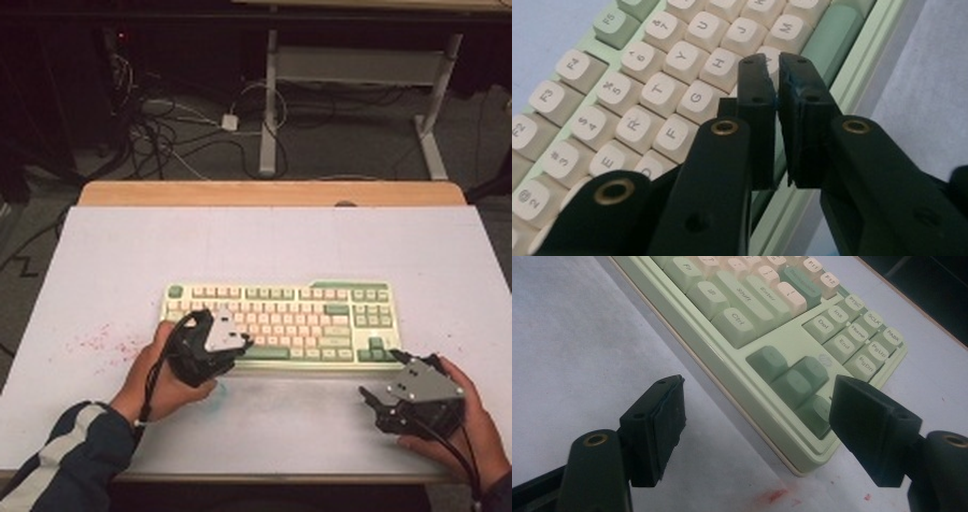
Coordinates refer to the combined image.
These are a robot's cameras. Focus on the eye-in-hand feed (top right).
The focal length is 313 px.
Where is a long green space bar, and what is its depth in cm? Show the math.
Location: (828, 36)
Edge pixels: (813, 33), (847, 50)
Apparent size = √((847 - 813)² + (50 - 33)²) = 38 px
Real size ≈ 1.7 cm
Distance = focal length × real size / apparent size = 313 × 1.7 / 38 = 14.0 cm
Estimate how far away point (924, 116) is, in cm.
14.2
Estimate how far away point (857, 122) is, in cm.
7.9
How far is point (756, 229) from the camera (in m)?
0.117
